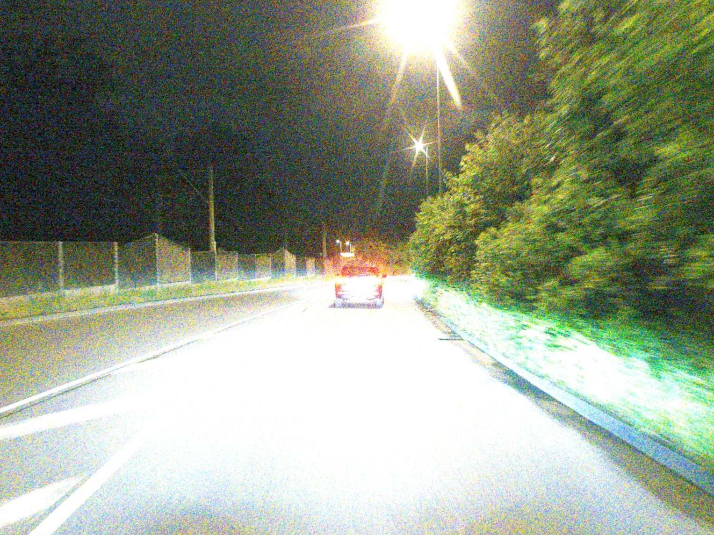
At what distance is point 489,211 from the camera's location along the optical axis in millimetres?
19886

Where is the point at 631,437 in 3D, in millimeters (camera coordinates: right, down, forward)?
(2479, 1462, 6856)

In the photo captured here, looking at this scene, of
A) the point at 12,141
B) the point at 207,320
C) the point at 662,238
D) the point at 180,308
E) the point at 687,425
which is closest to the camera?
the point at 687,425

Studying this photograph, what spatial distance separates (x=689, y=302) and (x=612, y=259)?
275 cm

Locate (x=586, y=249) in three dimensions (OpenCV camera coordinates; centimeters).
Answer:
(317, -24, 1046)

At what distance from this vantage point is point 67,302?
23.5 meters

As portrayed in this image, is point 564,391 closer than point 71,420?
No

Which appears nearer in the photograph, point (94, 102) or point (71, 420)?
point (71, 420)

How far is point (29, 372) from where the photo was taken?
445 inches

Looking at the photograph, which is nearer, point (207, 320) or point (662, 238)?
point (662, 238)

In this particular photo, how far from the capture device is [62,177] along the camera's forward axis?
69579 millimetres

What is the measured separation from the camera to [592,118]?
33.9 ft

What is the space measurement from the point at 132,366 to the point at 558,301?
6.69 m

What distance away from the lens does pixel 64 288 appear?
24.0 metres

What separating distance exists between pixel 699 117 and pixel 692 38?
1.94 feet

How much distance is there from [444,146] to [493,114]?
9.27 meters

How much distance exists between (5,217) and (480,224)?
38.8 meters

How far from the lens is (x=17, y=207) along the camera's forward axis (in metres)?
52.9

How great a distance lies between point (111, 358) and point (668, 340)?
8.99 m

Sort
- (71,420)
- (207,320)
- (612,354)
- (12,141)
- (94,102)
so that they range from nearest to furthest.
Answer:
(71,420) → (612,354) → (207,320) → (94,102) → (12,141)

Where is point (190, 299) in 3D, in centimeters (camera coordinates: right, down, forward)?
(-736, 133, 3327)

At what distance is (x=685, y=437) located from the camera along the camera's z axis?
5920 mm

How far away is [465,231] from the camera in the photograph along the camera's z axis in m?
21.9
